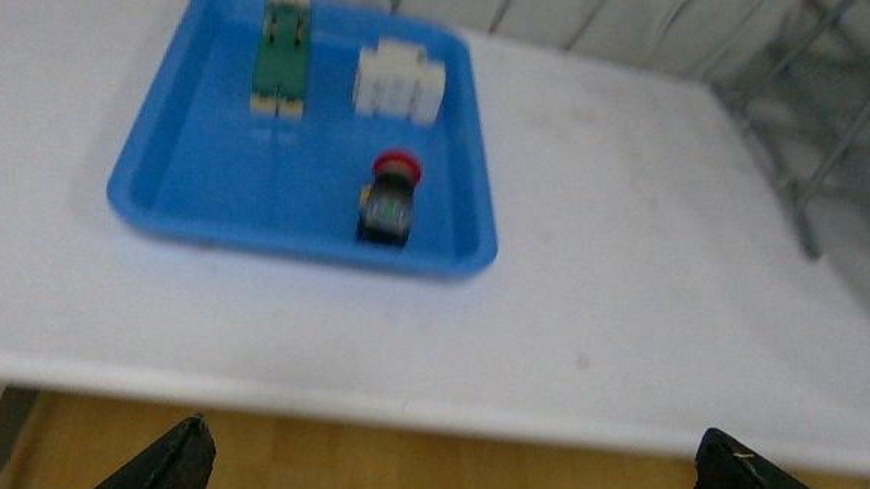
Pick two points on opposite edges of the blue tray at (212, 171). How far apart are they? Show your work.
Real span ~ 26.7 cm
Opposite edges: (146, 101), (483, 151)
Apparent span = sqrt((483 - 146)**2 + (151 - 101)**2) = 341 px
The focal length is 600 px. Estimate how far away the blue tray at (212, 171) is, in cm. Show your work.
Depth = focal length * real span / apparent span = 600 * 26.7 / 341 = 47.0 cm
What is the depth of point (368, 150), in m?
0.510
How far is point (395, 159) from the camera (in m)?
0.467
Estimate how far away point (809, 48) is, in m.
0.637
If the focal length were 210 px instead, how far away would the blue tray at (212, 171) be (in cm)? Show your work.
Depth = focal length * real span / apparent span = 210 * 26.7 / 341 = 16.4 cm
